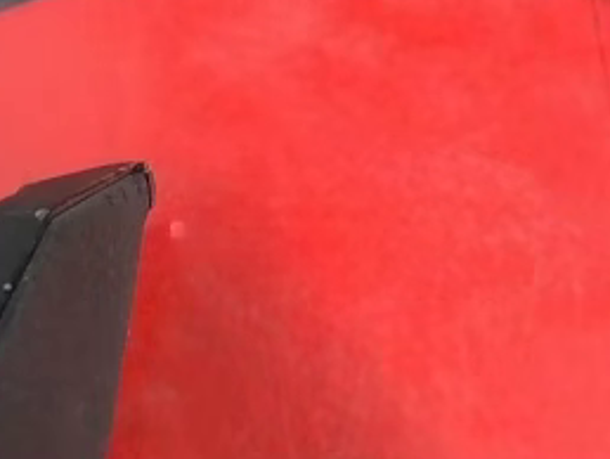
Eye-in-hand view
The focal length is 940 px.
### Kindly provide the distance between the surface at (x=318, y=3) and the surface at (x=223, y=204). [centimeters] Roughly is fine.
3

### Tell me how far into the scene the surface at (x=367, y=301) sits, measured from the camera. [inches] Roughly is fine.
4

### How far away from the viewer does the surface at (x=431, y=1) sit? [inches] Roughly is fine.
5

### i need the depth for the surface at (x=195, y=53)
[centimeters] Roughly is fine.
12

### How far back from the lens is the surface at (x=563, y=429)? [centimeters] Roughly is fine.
10

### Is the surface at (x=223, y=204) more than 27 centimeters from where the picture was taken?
No.

